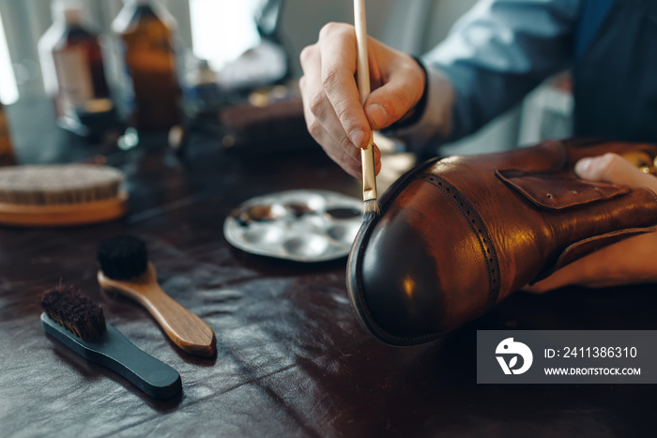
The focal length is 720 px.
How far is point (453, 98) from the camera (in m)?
0.994
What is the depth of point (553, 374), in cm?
59.2
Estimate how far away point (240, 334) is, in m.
0.650
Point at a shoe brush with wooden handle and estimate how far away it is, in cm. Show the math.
Location: (149, 294)
Edges: (102, 242), (212, 355)
Size in pixels = √((212 - 102)² + (355 - 242)²) = 158 px
Physical size ≈ 15.3 cm
Depth = focal length · physical size / size in pixels = 720 · 15.3 / 158 = 69.7 cm
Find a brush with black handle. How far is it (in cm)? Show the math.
Location: (104, 342)
Edges: (42, 295), (175, 395)
Size in pixels = √((175 - 42)² + (395 - 295)²) = 166 px
Physical size ≈ 14.0 cm
Depth = focal length · physical size / size in pixels = 720 · 14.0 / 166 = 60.7 cm
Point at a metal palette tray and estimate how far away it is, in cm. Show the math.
Location: (296, 225)
Edges: (223, 228), (361, 222)
Size in pixels = √((361 - 223)² + (228 - 222)²) = 138 px
Physical size ≈ 16.2 cm
Depth = focal length · physical size / size in pixels = 720 · 16.2 / 138 = 84.5 cm
